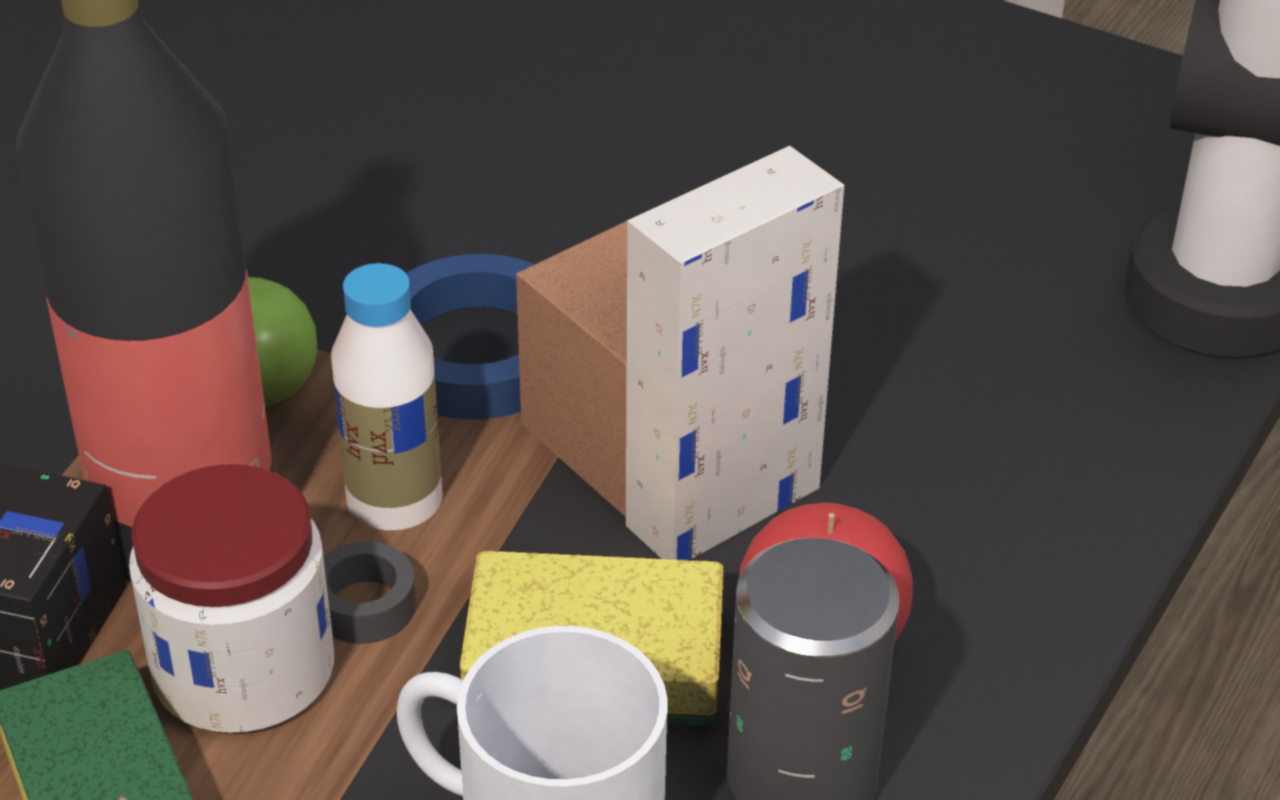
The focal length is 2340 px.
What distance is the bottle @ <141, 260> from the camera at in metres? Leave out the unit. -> 0.978
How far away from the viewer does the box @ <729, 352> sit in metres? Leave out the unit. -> 1.056
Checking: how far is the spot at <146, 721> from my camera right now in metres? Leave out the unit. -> 1.003
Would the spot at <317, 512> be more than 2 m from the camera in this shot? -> No
